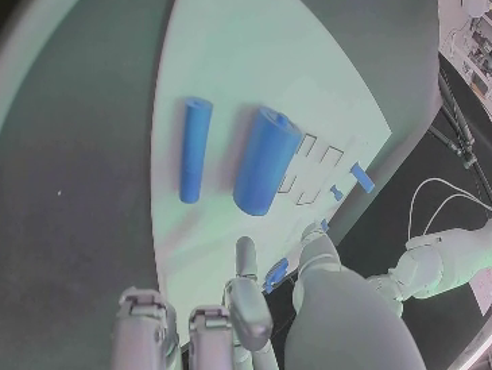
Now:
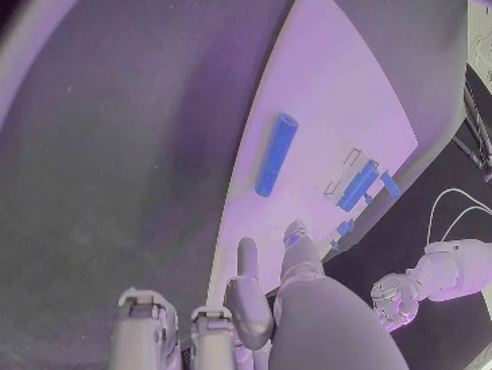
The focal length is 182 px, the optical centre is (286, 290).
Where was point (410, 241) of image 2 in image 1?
[390, 238]
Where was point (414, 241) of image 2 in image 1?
[393, 238]
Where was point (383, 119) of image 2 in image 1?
[345, 100]
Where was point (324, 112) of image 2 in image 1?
[259, 92]
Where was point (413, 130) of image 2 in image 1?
[384, 116]
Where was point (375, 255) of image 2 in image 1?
[355, 256]
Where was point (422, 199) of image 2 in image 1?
[400, 194]
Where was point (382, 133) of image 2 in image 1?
[345, 117]
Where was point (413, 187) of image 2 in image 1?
[390, 182]
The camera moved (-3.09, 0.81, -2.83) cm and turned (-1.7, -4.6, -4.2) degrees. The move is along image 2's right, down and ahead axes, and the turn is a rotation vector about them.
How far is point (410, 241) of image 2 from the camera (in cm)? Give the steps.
Match in image 1: (390, 238)
Lens distortion: too large to triangulate
Estimated depth ≈ 66.8 cm
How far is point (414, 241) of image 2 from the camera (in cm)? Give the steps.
Match in image 1: (393, 238)
Lens distortion: too large to triangulate
Estimated depth ≈ 65.6 cm
